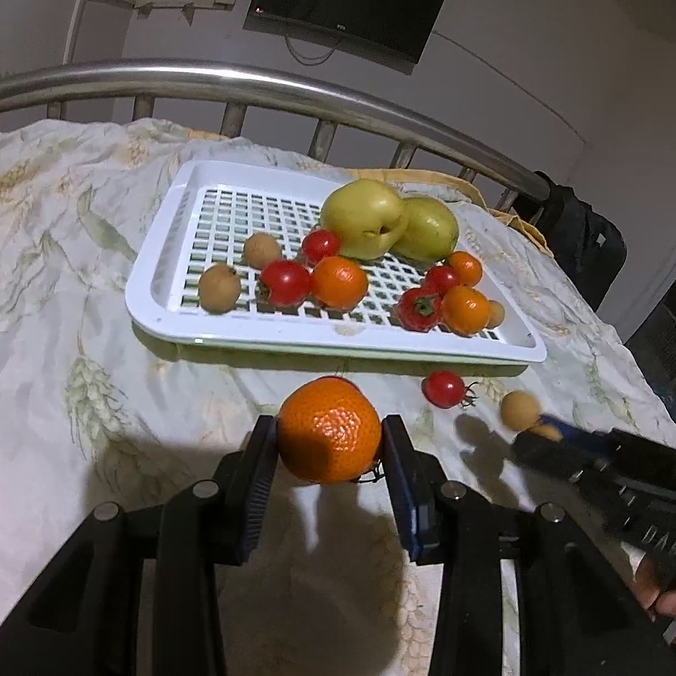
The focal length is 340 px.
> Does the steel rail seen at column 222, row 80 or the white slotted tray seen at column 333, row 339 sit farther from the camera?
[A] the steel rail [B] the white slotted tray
A
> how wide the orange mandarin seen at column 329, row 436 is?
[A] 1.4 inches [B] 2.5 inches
A
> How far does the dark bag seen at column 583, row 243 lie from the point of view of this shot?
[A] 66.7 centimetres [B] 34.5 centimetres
A
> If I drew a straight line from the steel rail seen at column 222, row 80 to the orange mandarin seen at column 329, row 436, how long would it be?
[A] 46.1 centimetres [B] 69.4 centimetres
A
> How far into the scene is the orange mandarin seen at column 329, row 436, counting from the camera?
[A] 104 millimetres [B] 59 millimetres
A
